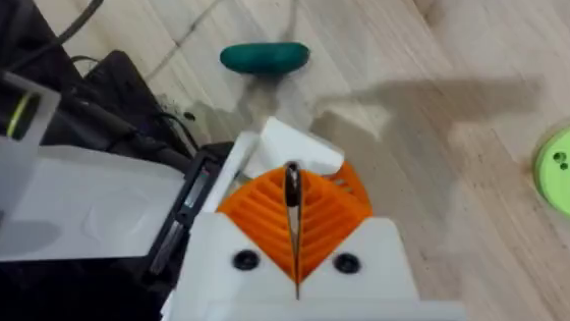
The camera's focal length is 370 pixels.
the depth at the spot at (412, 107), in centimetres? Approx. 36.5 cm
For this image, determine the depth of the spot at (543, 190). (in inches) Approx. 13.0 in
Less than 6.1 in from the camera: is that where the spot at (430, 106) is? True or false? False
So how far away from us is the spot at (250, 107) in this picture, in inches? Approx. 16.1 in
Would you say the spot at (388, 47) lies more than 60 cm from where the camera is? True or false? False
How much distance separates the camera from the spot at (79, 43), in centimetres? Approx. 45.5 cm
